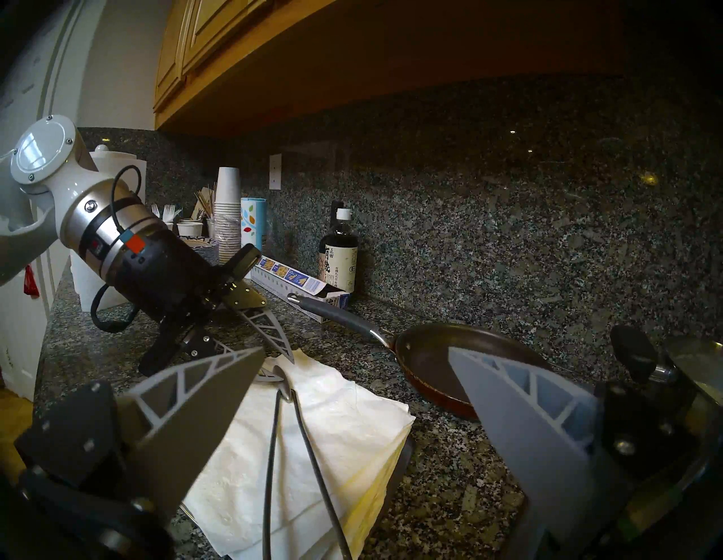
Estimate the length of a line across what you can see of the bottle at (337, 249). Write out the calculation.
Physical size ≈ 7.0 cm
Edge pixels: (324, 248), (357, 251)
Apparent size = √((357 − 324)² + (251 − 248)²) = 33 px
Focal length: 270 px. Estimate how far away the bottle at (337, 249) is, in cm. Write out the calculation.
Depth = focal length × physical size / apparent size = 270 × 7.0 / 33 = 57.3 cm
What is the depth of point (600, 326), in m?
0.356
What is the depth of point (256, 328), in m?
0.257
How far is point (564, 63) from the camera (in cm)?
30.8
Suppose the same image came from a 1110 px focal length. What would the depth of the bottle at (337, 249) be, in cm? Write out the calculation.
Depth = focal length × physical size / apparent size = 1110 × 7.0 / 33 = 235.5 cm
